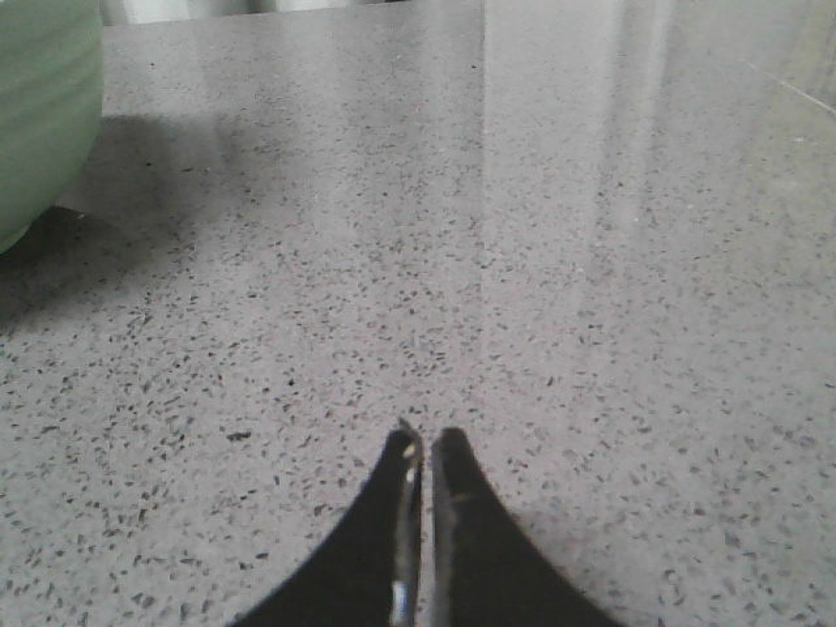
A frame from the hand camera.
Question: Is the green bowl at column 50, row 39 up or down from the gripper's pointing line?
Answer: up

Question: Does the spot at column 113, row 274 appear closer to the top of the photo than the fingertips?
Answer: yep

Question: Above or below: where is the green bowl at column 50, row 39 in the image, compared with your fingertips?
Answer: above

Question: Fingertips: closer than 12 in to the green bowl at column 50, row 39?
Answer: yep

